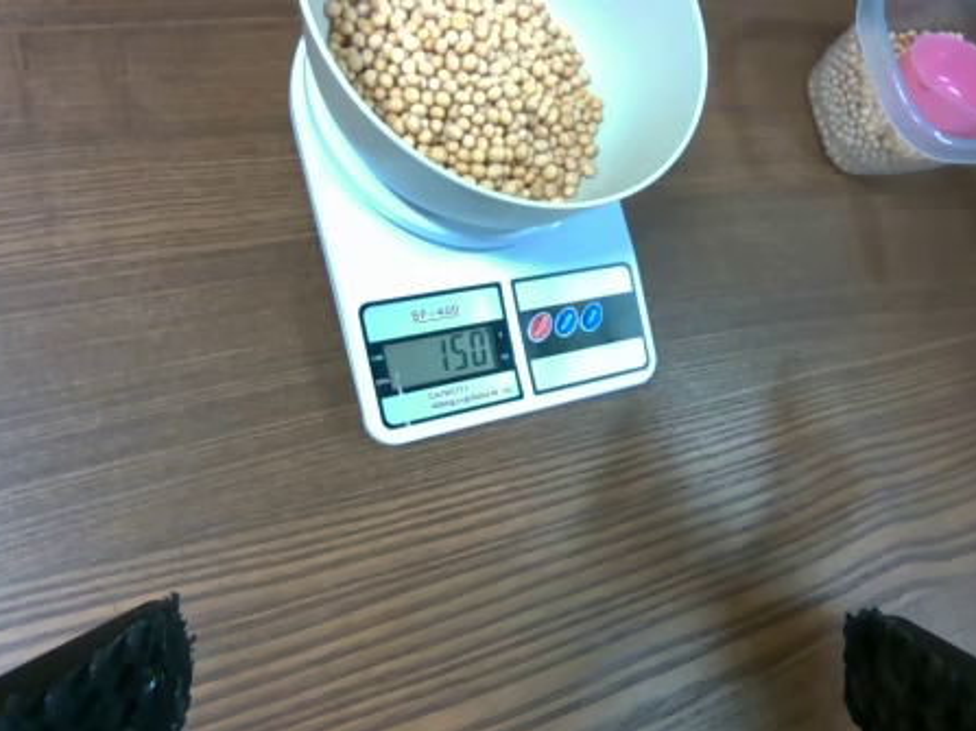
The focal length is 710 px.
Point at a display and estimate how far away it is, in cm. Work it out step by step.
Position in the image: (448, 356)
Edge pixels: (390, 368), (494, 346)
Span in the image = sqrt((494 - 390)^2 + (368 - 346)^2) = 106 px
Physical span: about 4.9 cm
Depth = focal length * physical span / span in the image = 710 * 4.9 / 106 = 32.8 cm
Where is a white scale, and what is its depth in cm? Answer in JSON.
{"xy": [492, 319], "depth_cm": 32.6}
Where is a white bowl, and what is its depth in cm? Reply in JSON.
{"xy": [643, 40], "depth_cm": 31.8}
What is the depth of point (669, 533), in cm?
36.6
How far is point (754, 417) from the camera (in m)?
0.401
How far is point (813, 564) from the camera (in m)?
0.400
